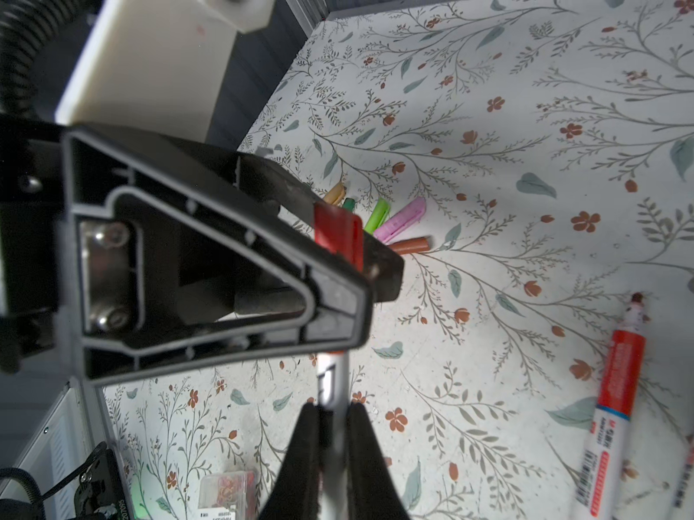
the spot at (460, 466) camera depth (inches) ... 8.1
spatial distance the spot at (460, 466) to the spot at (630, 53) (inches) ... 13.3
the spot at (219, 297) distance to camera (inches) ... 4.9
